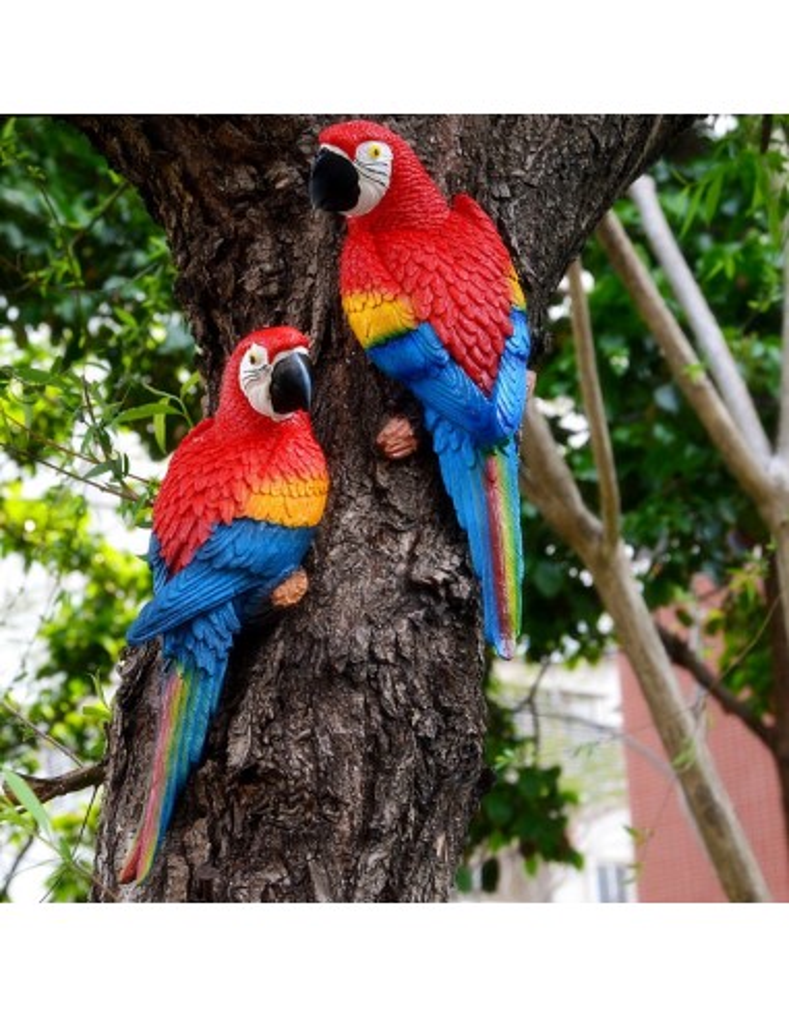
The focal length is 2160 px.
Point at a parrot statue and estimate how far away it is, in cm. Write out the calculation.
Location: (224, 549)
Edge pixels: (133, 881), (286, 326)
Span in the image = √((286 - 133)² + (881 - 326)²) = 576 px
Actual span ≈ 30.0 cm
Depth = focal length · actual span / span in the image = 2160 · 30.0 / 576 = 112.5 cm
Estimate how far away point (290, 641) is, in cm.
111.8
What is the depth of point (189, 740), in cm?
109.4
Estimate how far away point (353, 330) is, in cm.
116.8
